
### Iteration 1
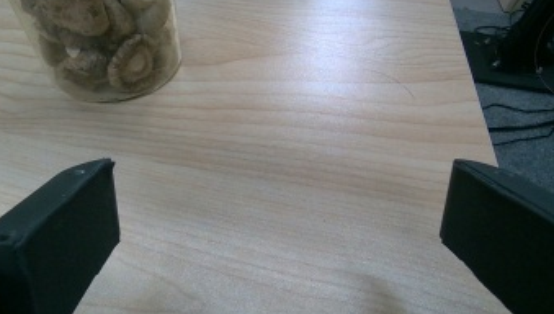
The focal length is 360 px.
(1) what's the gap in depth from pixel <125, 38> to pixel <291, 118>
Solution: About 2.2cm further away.
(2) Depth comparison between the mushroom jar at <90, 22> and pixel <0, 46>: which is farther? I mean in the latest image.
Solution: Pixel <0, 46>, I'd say.

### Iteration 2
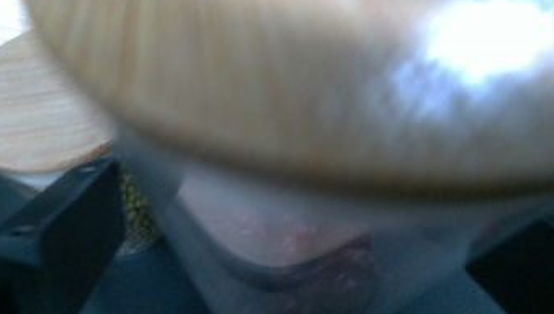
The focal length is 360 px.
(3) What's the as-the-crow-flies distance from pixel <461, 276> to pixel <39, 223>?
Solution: Straight line: 17.0cm.
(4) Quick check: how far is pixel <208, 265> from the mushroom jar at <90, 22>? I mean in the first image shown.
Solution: Roughly 9.7cm.
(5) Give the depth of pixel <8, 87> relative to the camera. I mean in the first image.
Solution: About 15.5cm from the camera.
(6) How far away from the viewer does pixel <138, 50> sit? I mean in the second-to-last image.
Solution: It's roughly 14.3cm from the lens.
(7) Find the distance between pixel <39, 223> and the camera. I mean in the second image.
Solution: Depth: 6.0cm.
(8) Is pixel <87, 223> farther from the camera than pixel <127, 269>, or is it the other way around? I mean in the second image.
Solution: The farther one is pixel <127, 269>.
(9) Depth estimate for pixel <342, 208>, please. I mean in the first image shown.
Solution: Roughly 13.3cm.
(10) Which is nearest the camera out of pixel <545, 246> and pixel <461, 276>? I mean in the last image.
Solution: Pixel <545, 246>, I think.
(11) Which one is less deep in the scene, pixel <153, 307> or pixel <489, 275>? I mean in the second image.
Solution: Pixel <489, 275> is closer.
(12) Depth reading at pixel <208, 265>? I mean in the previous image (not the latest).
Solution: About 11.5cm.
